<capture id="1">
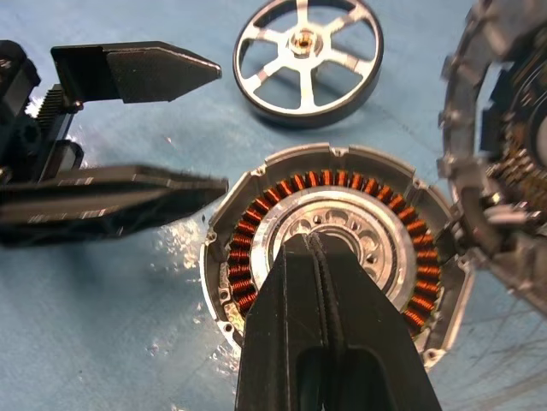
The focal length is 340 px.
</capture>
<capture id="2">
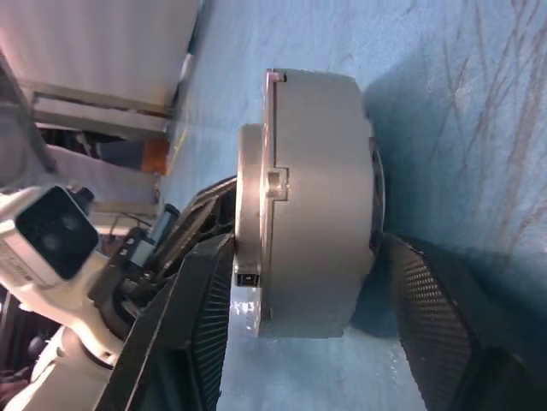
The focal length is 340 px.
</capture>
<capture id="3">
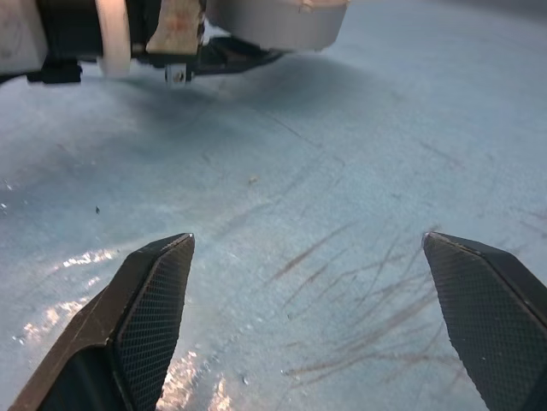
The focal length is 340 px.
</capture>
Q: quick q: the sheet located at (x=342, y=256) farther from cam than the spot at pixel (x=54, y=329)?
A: yes
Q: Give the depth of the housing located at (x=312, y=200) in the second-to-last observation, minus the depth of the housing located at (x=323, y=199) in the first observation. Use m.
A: -0.038 m
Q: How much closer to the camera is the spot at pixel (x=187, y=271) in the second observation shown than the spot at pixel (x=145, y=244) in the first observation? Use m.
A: 0.075 m
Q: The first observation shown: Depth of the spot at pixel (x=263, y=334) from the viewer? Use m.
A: ~0.061 m
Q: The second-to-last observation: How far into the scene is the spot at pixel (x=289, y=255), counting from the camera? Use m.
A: ~0.089 m
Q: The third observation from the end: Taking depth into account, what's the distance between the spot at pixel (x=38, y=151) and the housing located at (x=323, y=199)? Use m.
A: ~0.106 m
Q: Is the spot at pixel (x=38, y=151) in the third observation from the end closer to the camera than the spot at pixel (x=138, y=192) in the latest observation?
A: yes
